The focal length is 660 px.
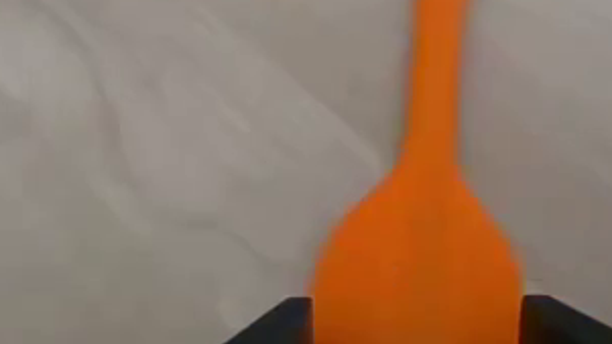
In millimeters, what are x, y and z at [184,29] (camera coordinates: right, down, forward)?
(-27, -31, 152)

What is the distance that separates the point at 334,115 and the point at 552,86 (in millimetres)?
50

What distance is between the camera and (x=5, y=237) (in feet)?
0.406

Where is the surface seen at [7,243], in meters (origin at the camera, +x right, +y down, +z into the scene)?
(-0.054, 0.013, 0.123)

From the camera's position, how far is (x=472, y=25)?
0.154 m

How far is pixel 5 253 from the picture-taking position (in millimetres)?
122

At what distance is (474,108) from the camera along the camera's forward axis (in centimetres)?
14.1

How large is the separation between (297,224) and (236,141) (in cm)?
2.3

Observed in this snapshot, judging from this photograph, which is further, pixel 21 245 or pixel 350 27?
pixel 350 27

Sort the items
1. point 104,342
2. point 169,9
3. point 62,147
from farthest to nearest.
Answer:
point 169,9, point 62,147, point 104,342

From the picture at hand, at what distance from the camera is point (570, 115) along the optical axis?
0.464 ft

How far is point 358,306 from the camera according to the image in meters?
0.115

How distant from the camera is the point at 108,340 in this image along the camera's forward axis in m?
0.114

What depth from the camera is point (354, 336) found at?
0.368 feet

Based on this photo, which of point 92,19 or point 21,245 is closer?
point 21,245

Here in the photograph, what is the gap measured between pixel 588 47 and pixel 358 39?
54 millimetres

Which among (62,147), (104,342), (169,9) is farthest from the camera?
(169,9)

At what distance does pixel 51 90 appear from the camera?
142 mm

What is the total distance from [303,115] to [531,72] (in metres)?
0.053

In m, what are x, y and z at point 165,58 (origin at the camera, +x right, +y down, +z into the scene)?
(-0.030, -0.024, 0.147)

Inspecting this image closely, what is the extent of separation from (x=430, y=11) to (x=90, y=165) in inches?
3.19

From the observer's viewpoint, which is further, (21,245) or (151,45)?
(151,45)

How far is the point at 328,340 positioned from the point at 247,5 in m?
0.082
